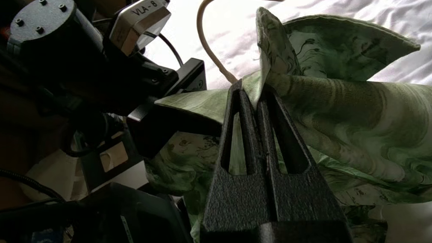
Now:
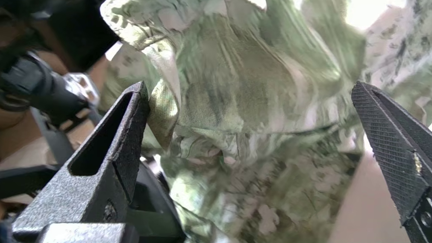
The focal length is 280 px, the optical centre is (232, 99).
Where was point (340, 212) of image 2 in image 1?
out of view
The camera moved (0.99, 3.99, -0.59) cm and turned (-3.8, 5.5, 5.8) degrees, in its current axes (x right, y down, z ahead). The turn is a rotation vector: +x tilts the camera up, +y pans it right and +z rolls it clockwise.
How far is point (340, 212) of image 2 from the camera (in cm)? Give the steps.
In image 1: out of view, so can't triangulate
Estimated depth ~ 44.5 cm
